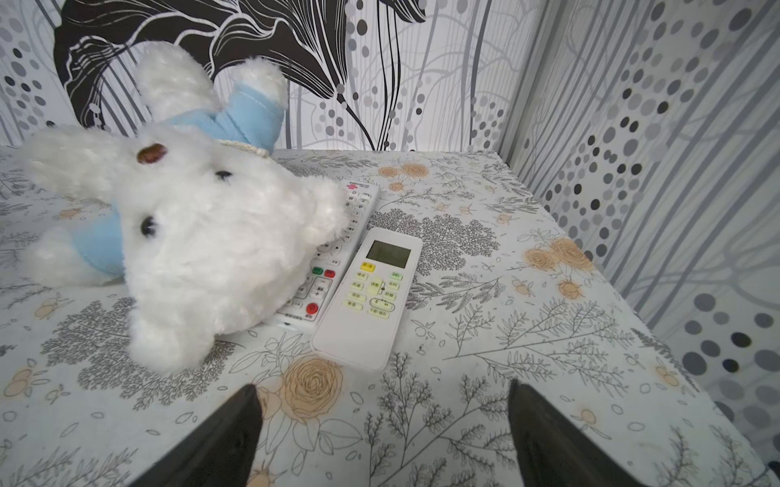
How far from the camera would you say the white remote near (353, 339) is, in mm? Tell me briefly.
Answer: The camera is separated from the white remote near (353, 339) by 184 mm.
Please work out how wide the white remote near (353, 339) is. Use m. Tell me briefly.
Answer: In reality, the white remote near (353, 339) is 0.053 m wide.
